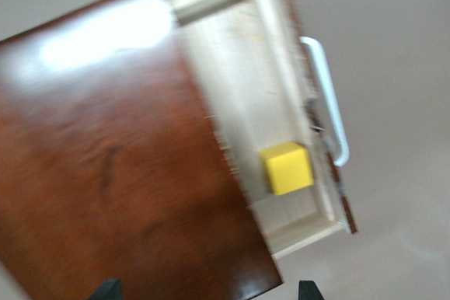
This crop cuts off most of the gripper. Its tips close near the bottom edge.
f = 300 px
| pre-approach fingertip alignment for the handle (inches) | right 5.9, up 9.2 |
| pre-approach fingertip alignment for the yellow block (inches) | right 3.1, up 2.4 |
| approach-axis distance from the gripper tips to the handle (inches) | 13.6 |
